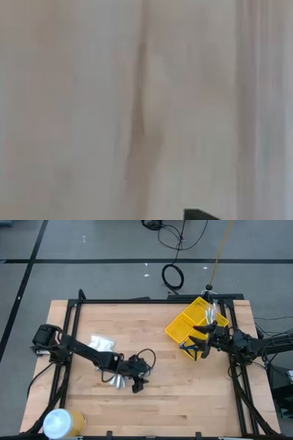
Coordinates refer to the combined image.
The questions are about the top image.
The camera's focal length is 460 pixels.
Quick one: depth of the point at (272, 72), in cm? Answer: 23.3 cm
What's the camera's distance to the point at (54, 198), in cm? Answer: 15.8 cm
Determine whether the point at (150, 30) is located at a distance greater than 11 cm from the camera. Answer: Yes
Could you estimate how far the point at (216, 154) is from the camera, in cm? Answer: 19.8 cm
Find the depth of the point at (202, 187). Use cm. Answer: 18.8 cm
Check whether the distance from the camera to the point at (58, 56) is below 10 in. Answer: Yes
